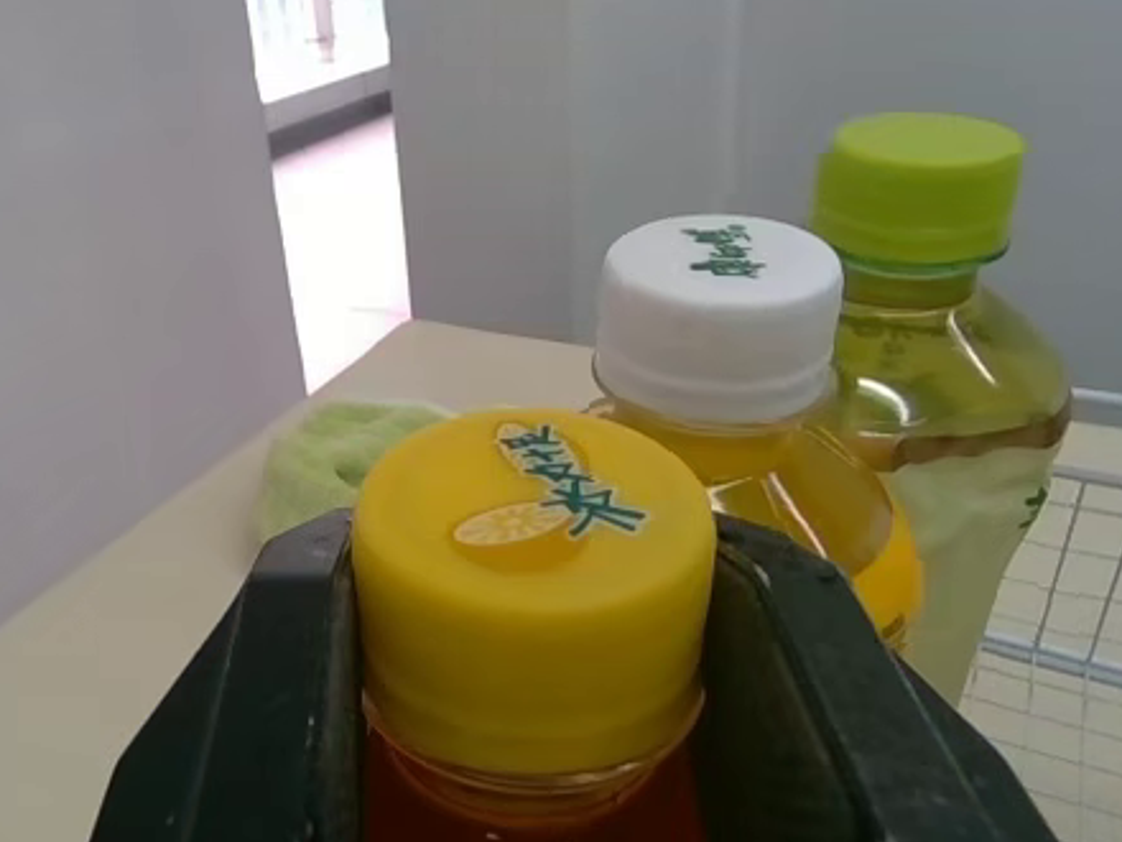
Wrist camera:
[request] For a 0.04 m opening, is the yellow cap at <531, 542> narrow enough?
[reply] yes
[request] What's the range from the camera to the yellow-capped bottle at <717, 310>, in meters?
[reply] 0.104 m
